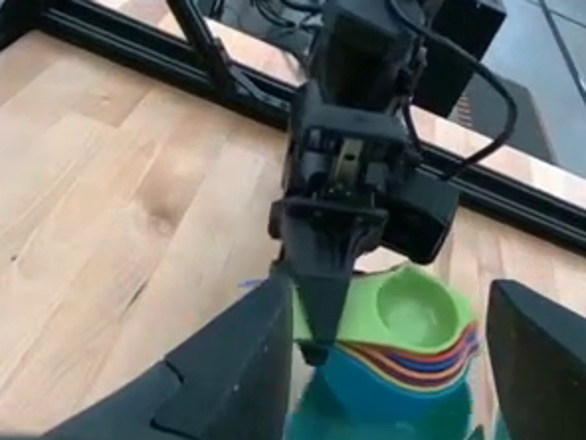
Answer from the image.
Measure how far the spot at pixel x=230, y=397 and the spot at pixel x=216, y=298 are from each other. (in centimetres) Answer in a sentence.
Measured in 3D, the distance from the spot at pixel x=230, y=397 to the spot at pixel x=216, y=298 is 42 centimetres.
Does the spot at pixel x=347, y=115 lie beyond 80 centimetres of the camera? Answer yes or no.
No.
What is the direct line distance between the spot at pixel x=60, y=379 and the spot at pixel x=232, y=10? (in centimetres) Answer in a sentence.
Between the spot at pixel x=60, y=379 and the spot at pixel x=232, y=10, the distance is 208 centimetres.
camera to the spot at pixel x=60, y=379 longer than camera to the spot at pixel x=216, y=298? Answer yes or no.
No.
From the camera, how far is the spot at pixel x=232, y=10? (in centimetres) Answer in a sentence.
The range from the camera to the spot at pixel x=232, y=10 is 229 centimetres.
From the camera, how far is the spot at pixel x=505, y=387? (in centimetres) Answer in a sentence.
The spot at pixel x=505, y=387 sits 9 centimetres from the camera.
